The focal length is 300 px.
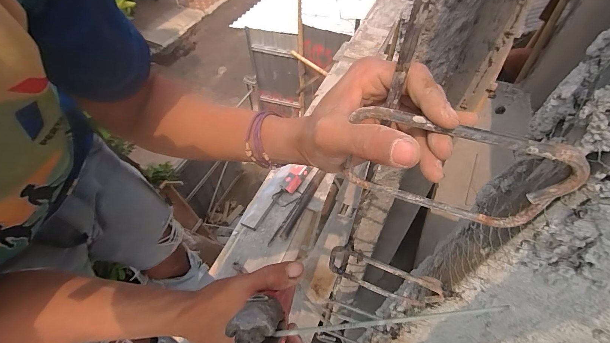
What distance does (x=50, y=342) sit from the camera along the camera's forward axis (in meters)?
0.282

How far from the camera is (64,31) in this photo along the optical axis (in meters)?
0.218

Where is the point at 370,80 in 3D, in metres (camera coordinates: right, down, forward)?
(0.045, -0.062, 0.203)

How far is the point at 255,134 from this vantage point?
0.266m

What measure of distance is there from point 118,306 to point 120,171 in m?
0.325

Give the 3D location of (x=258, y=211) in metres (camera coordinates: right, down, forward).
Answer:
(-0.214, 0.188, 1.409)

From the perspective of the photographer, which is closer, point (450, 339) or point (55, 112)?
point (55, 112)

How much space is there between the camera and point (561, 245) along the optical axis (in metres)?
0.219

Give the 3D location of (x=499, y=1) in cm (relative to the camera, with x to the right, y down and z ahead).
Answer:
(40.7, -35.4, 60.6)

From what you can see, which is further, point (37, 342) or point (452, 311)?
point (452, 311)

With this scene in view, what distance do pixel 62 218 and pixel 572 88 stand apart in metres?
0.583

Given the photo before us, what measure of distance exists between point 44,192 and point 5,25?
6.73 inches

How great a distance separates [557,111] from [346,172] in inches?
6.40

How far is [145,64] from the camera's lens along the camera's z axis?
0.297m

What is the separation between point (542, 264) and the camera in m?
0.241

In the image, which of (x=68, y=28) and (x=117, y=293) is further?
(x=117, y=293)

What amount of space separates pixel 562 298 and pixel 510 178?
112 millimetres

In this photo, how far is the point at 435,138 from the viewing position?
182mm

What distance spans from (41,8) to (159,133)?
0.448ft

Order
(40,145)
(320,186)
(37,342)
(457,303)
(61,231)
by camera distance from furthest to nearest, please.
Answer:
(320,186)
(61,231)
(457,303)
(37,342)
(40,145)

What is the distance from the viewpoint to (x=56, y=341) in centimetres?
28.1

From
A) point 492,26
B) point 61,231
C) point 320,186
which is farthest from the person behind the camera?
point 320,186

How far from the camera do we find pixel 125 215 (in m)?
0.577
